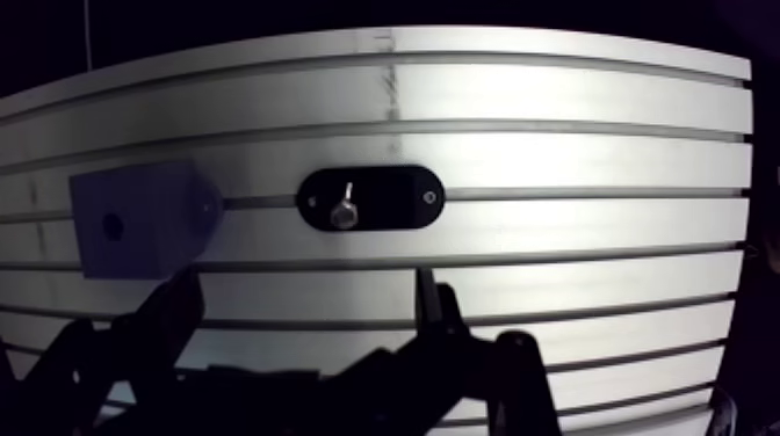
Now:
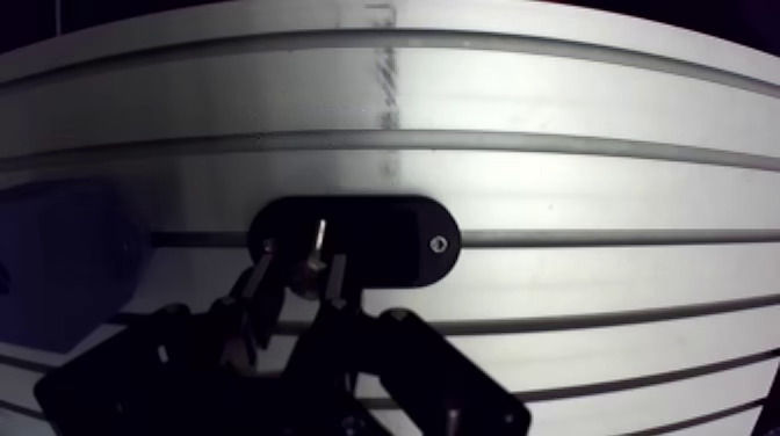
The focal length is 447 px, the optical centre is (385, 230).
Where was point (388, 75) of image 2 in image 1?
[390, 84]
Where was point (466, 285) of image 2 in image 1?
[450, 228]
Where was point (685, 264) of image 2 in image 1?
[626, 214]
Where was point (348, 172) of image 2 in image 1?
[365, 150]
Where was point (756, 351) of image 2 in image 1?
[708, 293]
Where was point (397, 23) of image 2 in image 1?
[396, 48]
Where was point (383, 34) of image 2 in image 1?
[386, 56]
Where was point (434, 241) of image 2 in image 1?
[426, 195]
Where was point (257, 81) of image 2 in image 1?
[301, 90]
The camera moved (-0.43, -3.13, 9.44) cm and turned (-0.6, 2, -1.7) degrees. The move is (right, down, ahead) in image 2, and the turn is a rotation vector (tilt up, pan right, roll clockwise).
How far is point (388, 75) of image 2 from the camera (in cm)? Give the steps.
Same point in image 1: (390, 84)
Lens distortion: small
With the camera's turn undone = (390, 84) rotated by (0.6, -2, 1.7) degrees = (379, 79)
Shift in x = 379 - 388 = -9 px, too small to triangulate
Depth: about 20.4 cm
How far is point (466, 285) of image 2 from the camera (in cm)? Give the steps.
Same point in image 1: (450, 228)
Lens distortion: small
With the camera's turn undone = (450, 228) rotated by (0.6, -2, 1.7) degrees = (434, 225)
Shift in y = 225 - 285 = -60 px
Pixels from centre = 225 - 230 = -5 px
Depth = (focal length * move down - pixels from centre * move ahead) / shift = (447 * (-3.13) - (-5) * 9.44) / (-60) = (-1399.11 - (-47.2)) / (-60) = -1351.91 / (-60) = 22.5 cm
